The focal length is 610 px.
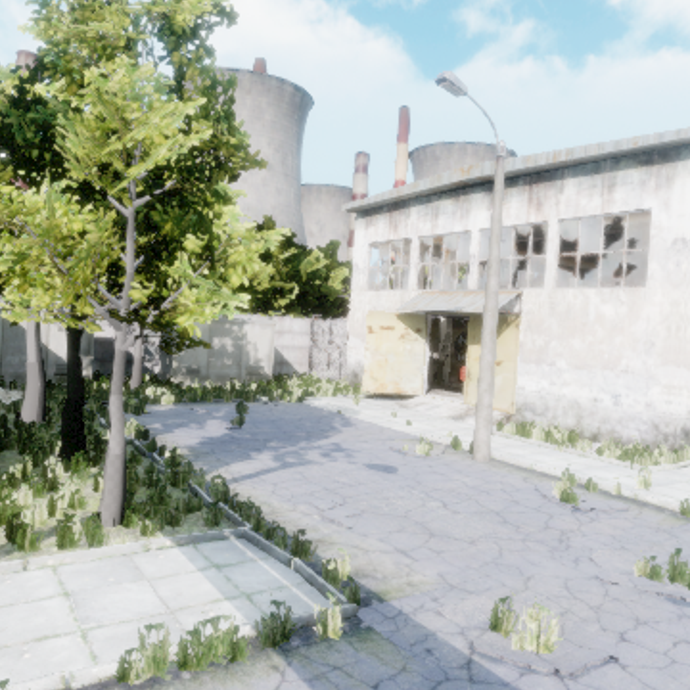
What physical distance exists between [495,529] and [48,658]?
7.63 m

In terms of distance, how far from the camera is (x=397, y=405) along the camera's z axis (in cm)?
2786

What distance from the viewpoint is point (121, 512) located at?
10.5 meters

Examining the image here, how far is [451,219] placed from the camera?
27736 millimetres

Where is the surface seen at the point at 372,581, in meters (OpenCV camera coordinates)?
(0.40, 3.35, 8.80)

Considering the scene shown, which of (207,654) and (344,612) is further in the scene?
(344,612)

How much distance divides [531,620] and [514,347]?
1758 centimetres

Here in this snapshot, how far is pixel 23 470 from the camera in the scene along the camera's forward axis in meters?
12.9

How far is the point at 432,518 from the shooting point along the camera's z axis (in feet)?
38.8

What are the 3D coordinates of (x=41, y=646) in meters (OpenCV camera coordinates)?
(-3.24, 3.21, 6.68)

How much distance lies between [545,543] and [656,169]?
47.5 ft

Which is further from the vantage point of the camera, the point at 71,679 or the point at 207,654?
the point at 207,654

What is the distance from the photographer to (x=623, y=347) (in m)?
20.6

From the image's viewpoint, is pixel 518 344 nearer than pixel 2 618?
No

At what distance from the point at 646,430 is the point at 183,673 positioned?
1772 cm

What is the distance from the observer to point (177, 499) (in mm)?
11166

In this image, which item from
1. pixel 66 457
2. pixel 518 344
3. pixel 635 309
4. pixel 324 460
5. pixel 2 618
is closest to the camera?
pixel 2 618

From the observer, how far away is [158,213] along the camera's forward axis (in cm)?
1144

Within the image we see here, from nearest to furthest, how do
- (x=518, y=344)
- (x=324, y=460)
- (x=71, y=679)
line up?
1. (x=71, y=679)
2. (x=324, y=460)
3. (x=518, y=344)

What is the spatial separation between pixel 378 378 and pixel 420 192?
29.8ft

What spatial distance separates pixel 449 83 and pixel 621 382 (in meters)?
11.5

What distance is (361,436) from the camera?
65.6ft

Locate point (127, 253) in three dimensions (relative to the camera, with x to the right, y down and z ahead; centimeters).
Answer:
(-373, -158, 1055)
